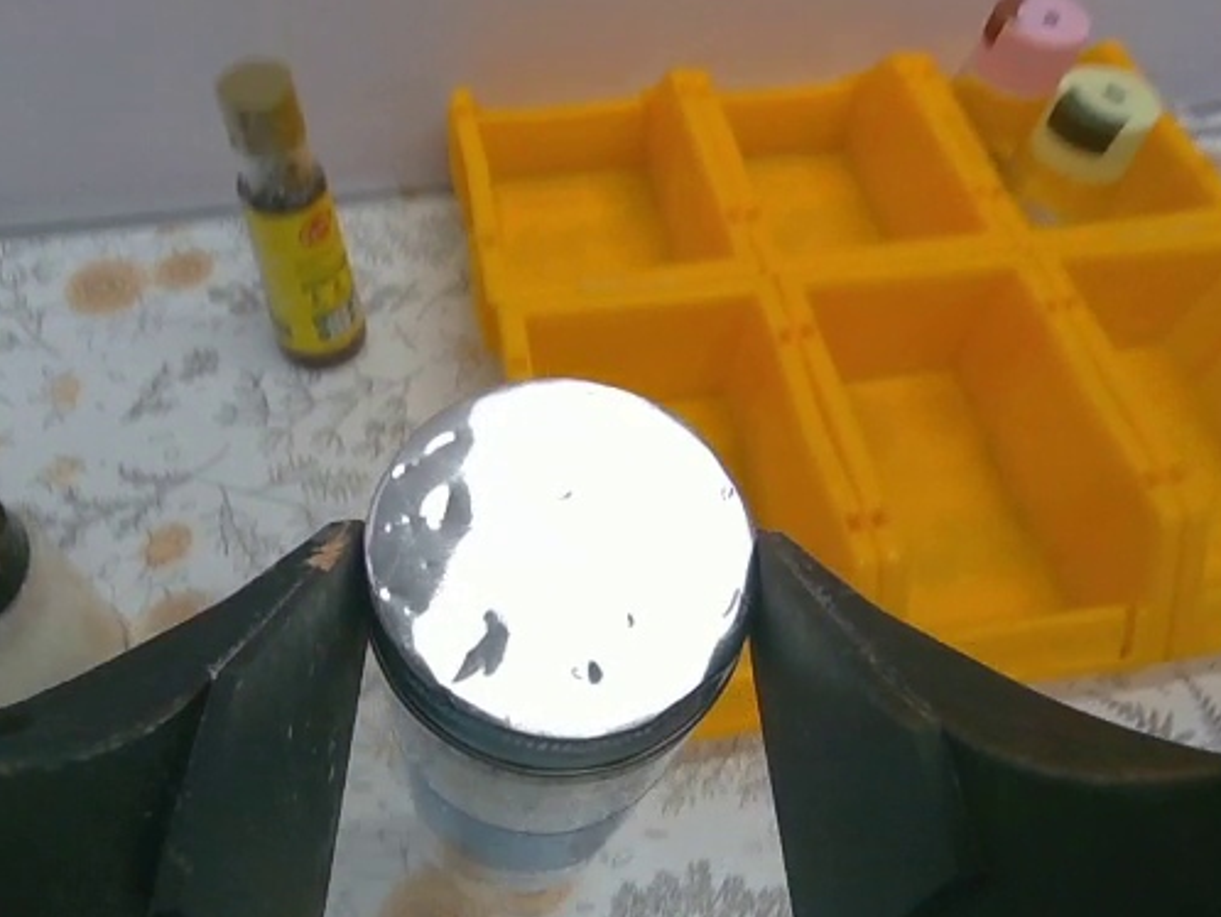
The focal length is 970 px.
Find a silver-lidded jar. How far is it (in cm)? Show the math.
Position in the image: (562, 543)
Endpoints: (373, 497), (690, 728)
Size in pixels = √((690 − 373)² + (728 − 497)²) = 392 px
Actual size ≈ 5.4 cm
Distance from the camera = focal length × actual size / size in pixels = 970 × 5.4 / 392 = 13.4 cm
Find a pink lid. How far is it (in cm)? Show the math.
Position in the image: (1035, 33)
Endpoints: (989, 20), (1075, 63)
Size in pixels = √((1075 − 989)² + (63 − 20)²) = 96 px
Actual size ≈ 4.7 cm
Distance from the camera = focal length × actual size / size in pixels = 970 × 4.7 / 96 = 47.5 cm
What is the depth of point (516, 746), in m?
0.125
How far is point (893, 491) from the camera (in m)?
0.444
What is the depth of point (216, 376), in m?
0.470
